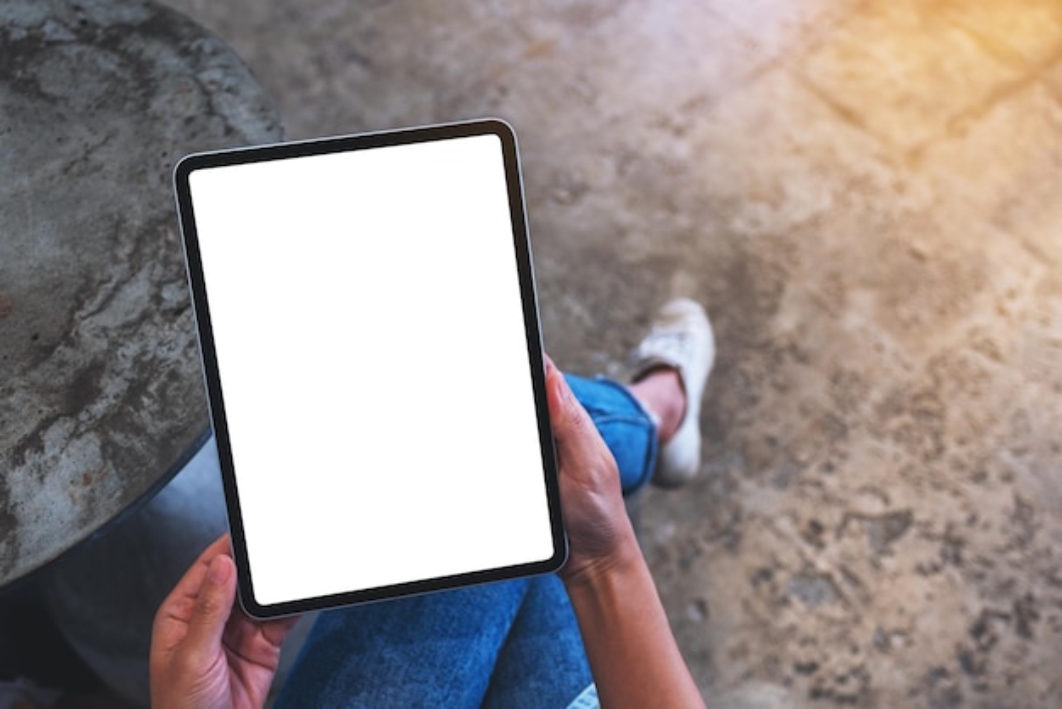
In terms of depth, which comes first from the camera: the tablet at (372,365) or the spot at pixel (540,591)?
The tablet at (372,365) is closer.
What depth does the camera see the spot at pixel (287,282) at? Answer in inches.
Approximately 26.8in.
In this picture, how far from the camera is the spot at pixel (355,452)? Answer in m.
I'd say 0.693m.
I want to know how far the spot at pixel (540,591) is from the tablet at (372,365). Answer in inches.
Somewhere around 8.2in.
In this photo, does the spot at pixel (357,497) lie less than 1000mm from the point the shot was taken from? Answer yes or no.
yes
